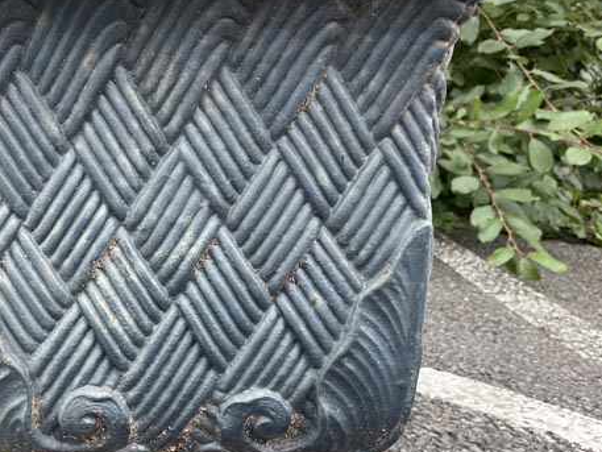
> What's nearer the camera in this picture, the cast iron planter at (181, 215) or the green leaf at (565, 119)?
the cast iron planter
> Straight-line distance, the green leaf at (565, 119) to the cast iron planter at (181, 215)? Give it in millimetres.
around 798 mm
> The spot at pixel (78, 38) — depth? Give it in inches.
around 24.0 in
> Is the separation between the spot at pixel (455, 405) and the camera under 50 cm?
no
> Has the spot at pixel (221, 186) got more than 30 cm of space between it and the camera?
yes
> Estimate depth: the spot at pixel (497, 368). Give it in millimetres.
around 1181 mm
